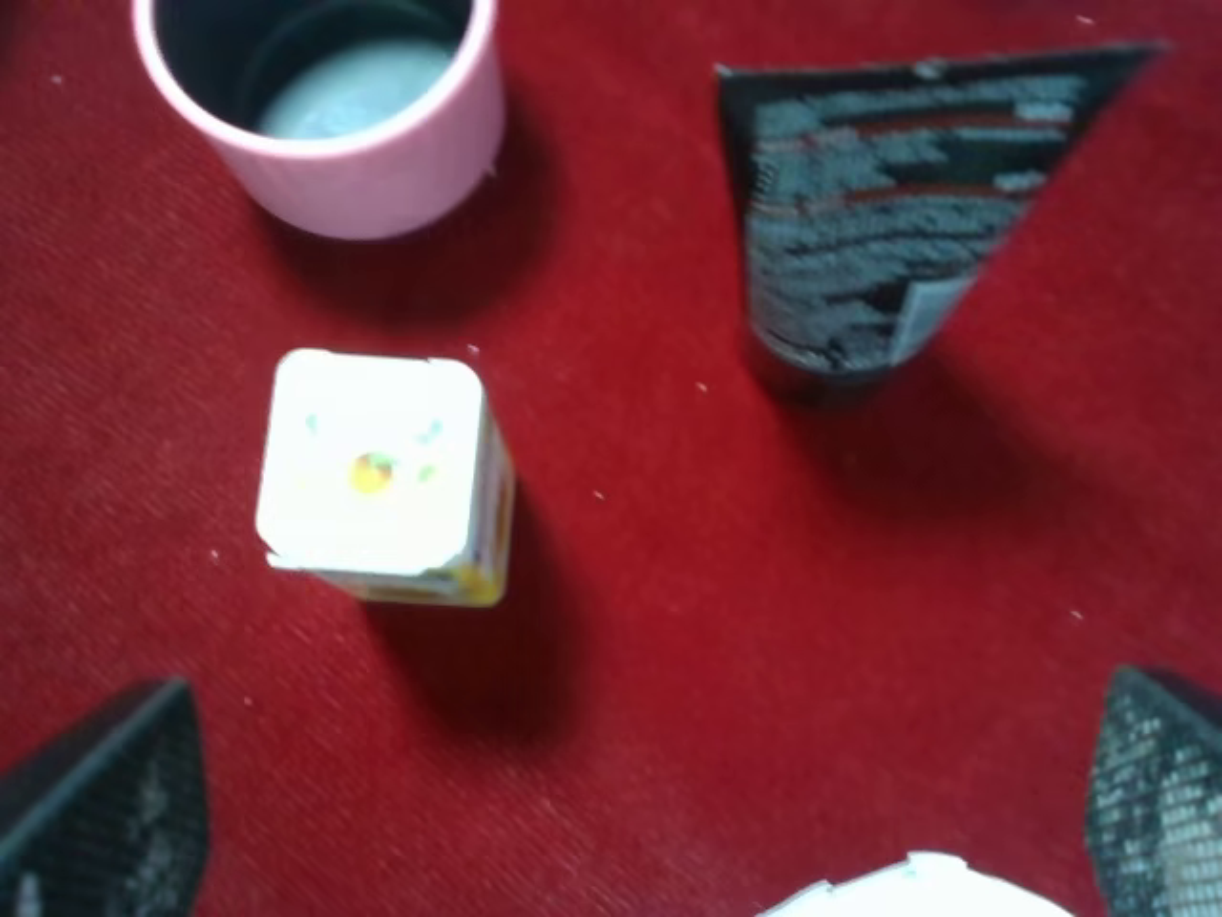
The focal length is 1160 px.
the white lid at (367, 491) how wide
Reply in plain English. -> About 4.1 centimetres.
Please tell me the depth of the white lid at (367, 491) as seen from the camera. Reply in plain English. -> I'd estimate 22.7 centimetres.
